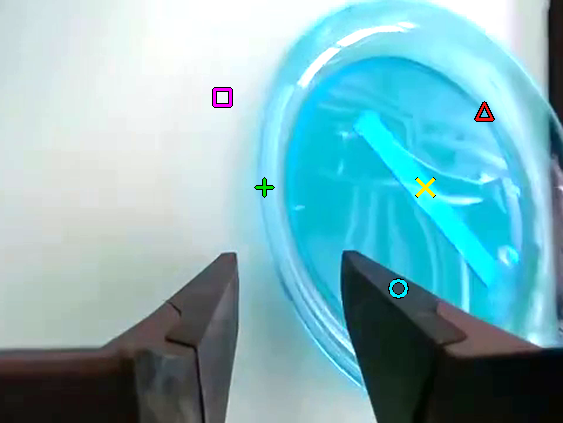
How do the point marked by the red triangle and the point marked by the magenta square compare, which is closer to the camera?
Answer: The point marked by the magenta square is in front.
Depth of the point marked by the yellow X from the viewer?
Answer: I'd estimate 15.5 cm.
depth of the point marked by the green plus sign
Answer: 12.3 cm, roughly.
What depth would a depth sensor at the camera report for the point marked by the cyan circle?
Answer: It's roughly 8.2 cm from the lens.
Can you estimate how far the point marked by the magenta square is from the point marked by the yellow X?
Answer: Around 8.7 cm.
